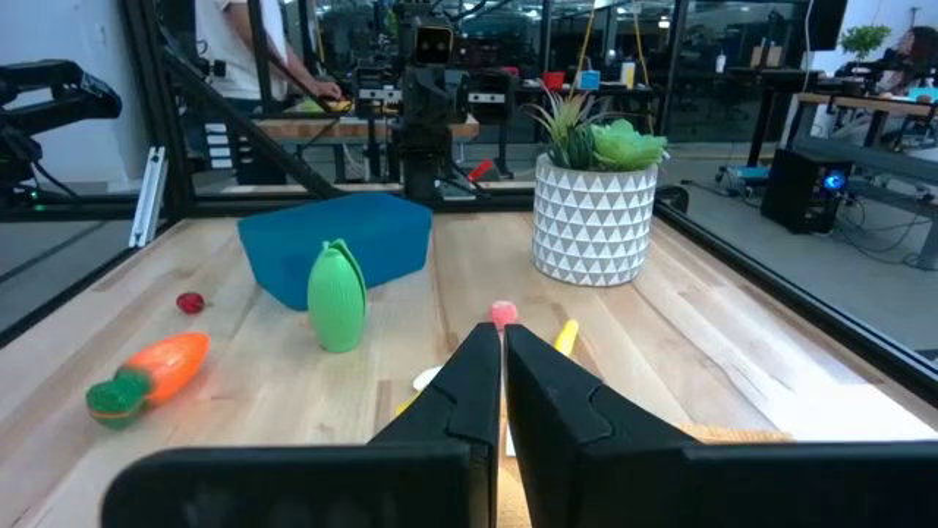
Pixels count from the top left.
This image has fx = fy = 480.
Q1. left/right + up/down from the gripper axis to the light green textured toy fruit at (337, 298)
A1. 11.3 centimeters to the left / 10.6 centimeters down.

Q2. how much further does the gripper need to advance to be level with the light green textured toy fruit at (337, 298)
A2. 25.0 centimeters.

